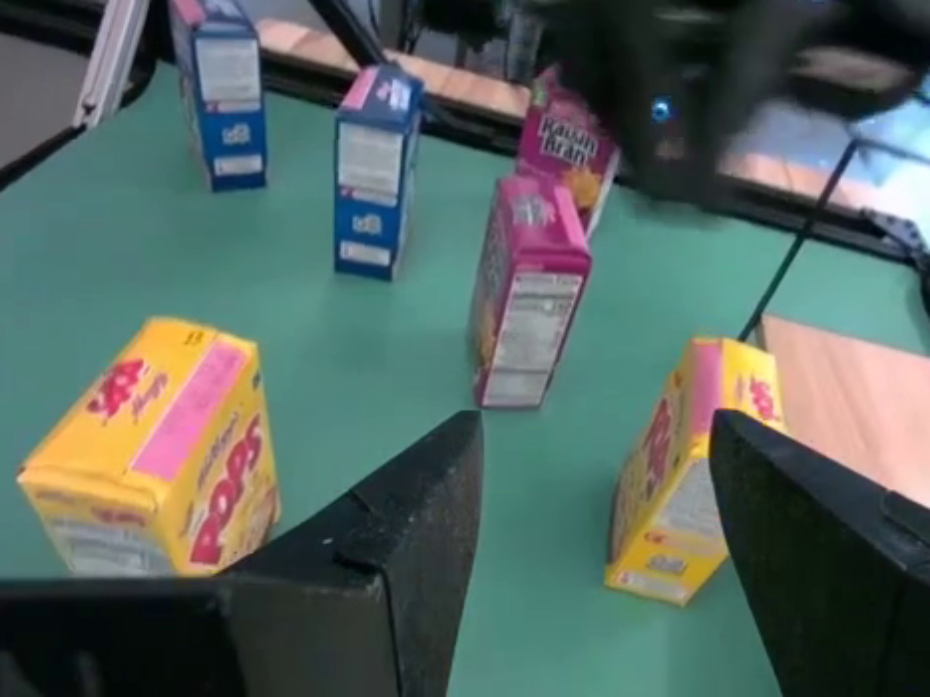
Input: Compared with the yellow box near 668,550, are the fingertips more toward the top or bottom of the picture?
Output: Top
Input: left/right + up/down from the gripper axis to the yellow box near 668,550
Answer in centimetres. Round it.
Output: right by 4, down by 14
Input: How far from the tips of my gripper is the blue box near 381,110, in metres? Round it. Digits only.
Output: 0.34
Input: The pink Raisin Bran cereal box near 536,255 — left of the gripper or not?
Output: Yes
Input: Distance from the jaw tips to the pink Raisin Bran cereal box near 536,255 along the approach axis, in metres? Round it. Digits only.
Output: 0.22
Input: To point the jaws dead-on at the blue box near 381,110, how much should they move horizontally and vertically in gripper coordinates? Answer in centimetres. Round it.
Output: left by 11, up by 5
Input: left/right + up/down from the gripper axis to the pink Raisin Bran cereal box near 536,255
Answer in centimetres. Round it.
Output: left by 2, down by 2
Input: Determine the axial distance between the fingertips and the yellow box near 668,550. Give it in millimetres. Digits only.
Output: 150
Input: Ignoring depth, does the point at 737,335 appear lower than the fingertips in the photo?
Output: No
